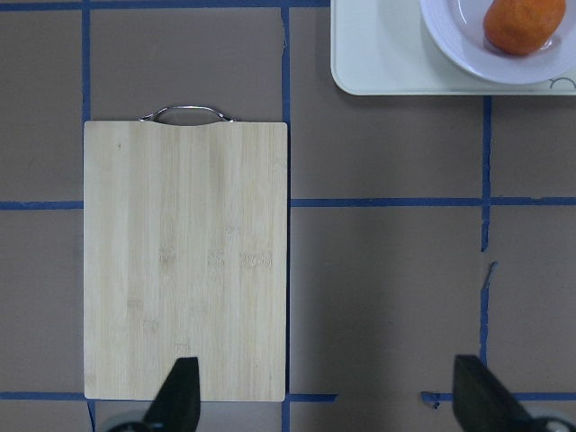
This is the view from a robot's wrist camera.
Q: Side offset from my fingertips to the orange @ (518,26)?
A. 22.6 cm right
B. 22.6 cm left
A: A
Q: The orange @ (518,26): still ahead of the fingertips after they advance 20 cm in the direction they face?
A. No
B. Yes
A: B
